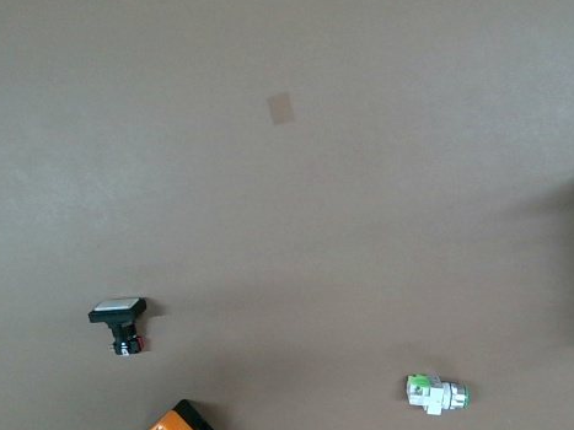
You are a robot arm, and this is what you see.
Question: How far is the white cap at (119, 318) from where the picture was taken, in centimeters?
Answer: 50.7 centimeters.

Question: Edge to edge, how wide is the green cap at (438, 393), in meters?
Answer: 0.037 meters.

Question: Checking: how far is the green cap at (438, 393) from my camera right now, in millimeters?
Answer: 500 millimeters.

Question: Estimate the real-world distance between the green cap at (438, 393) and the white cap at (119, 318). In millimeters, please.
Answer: 348 millimeters.

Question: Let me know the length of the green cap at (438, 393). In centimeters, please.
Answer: 6.9 centimeters.

